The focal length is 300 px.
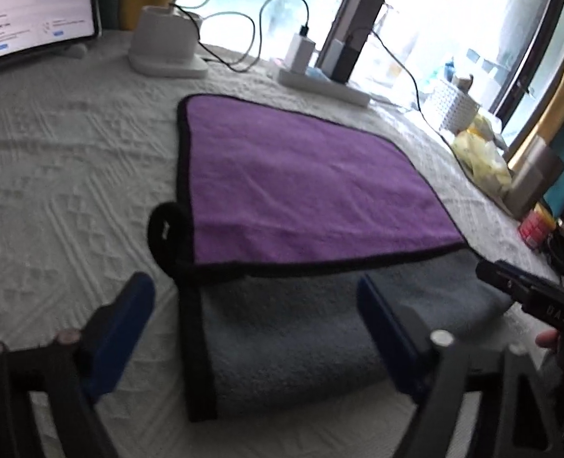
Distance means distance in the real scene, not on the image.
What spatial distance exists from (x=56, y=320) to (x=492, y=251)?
42.7 cm

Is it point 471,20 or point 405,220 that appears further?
point 471,20

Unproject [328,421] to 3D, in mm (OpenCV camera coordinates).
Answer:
(25, 97, 124)

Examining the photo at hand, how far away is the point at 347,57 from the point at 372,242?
35.2 centimetres

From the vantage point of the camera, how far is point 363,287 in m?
0.108

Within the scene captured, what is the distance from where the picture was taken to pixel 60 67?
0.231 m

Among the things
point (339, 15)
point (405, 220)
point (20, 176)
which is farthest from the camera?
point (339, 15)

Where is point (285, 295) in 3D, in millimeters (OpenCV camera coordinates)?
(2, 35, 154)

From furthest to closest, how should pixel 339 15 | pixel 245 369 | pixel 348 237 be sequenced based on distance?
pixel 339 15 → pixel 348 237 → pixel 245 369

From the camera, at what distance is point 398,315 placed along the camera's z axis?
0.086 meters

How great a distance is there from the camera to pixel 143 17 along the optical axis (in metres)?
0.264

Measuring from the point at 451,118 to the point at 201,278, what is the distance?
2.059 feet

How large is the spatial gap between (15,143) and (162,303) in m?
0.171

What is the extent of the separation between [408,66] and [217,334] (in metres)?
0.863

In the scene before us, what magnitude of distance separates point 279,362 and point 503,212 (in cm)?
50.1

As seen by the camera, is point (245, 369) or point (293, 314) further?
point (293, 314)

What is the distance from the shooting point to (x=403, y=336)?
78mm

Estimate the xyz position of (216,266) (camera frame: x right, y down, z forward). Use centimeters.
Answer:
(-3.4, 2.0, 15.0)

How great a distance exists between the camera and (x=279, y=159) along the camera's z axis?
0.251 meters

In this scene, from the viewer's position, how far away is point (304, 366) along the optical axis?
0.123 meters

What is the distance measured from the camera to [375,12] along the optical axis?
50.6cm

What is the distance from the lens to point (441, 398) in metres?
0.053
